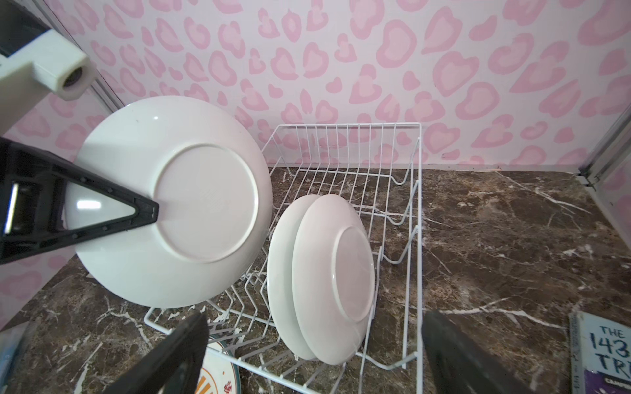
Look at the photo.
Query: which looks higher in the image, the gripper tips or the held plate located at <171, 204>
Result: the held plate located at <171, 204>
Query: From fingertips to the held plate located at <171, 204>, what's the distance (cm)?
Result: 15.8
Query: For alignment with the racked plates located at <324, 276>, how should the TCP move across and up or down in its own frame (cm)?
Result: 1.5 right, then 9.2 down
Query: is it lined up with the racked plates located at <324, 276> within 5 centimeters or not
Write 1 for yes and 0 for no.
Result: 0
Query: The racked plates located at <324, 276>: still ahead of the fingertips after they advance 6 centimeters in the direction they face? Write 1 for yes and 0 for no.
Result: 1
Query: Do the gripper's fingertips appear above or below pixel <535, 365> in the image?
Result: above
